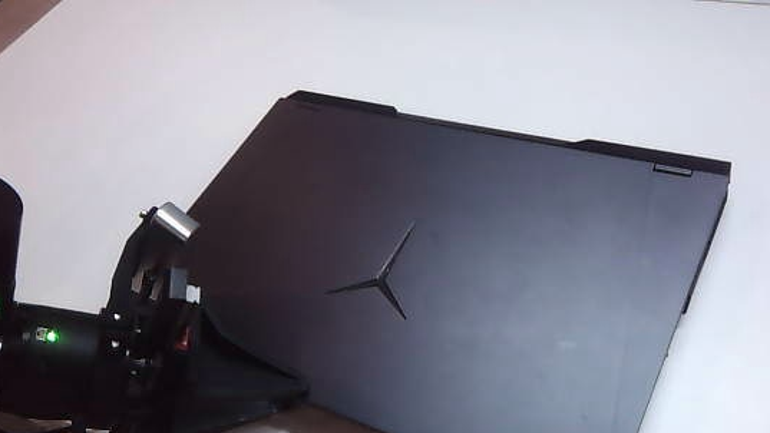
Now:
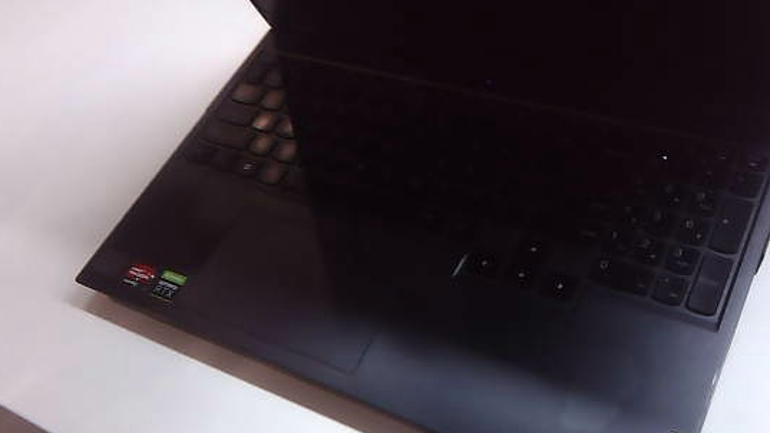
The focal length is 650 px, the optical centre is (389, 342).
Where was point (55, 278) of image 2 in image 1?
hidden
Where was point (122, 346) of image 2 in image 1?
hidden
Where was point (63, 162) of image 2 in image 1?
[106, 216]
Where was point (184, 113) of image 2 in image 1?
[211, 173]
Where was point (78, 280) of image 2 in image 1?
hidden
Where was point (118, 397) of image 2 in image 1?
hidden
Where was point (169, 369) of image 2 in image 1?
hidden
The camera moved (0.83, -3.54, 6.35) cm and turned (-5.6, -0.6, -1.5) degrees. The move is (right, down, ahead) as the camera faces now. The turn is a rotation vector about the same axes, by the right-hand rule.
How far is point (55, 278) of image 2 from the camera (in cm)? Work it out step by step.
Same point in image 1: hidden, so can't triangulate
Depth by eye ≈ 43.5 cm
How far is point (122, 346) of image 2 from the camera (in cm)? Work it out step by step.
Same point in image 1: hidden, so can't triangulate
Depth by eye ≈ 39.8 cm
